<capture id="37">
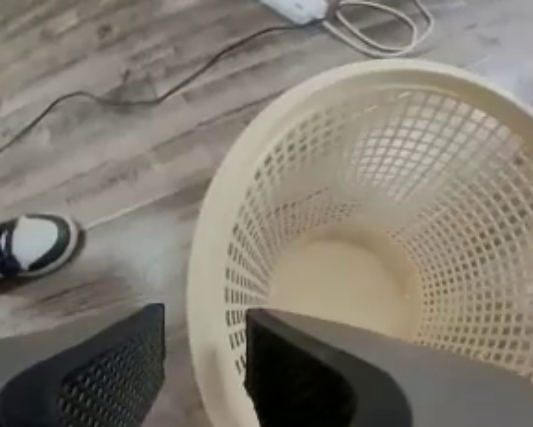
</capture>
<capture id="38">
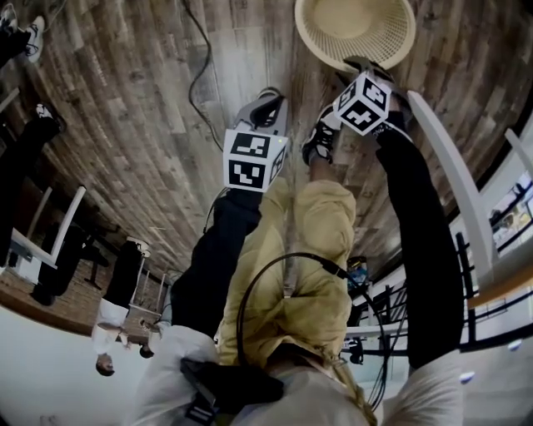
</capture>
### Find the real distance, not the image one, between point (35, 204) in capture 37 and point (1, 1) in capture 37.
1.358m

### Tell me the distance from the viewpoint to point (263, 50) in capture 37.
0.522m

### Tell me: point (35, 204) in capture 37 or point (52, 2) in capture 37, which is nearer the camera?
point (35, 204) in capture 37

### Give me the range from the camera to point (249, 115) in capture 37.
0.468m

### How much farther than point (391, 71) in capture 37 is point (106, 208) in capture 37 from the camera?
0.244m

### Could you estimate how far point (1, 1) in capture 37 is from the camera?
0.720m

